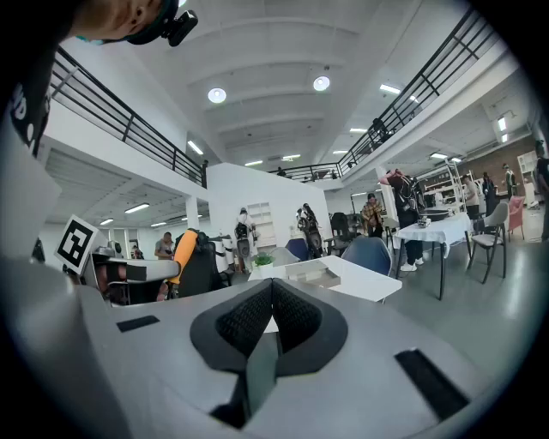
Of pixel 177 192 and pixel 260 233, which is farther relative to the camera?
pixel 260 233

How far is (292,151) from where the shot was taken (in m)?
7.210

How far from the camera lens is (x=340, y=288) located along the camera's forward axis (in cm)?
50.7

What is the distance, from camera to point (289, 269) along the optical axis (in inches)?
31.03

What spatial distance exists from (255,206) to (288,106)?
4.360m

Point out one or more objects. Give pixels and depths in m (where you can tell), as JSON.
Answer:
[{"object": "orange handle", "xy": [181, 252]}, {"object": "container", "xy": [314, 274], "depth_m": 0.711}]

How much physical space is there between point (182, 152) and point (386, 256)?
4.731m

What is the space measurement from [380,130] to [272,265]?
15.640 feet

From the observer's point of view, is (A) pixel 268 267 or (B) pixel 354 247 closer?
(A) pixel 268 267

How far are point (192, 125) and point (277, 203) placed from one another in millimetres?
4124

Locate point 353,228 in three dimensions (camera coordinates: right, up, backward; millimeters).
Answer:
(3487, -496, -5185)

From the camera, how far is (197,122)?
12.502 ft

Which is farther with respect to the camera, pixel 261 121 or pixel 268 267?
pixel 261 121

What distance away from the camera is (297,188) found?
4.051 meters

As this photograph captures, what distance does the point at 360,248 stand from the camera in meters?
1.050

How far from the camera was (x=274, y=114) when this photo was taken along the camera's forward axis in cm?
465.2

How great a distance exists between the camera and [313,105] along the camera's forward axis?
4.327 meters

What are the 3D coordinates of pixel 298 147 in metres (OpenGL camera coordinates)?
(1.359, 4.054, -6.964)
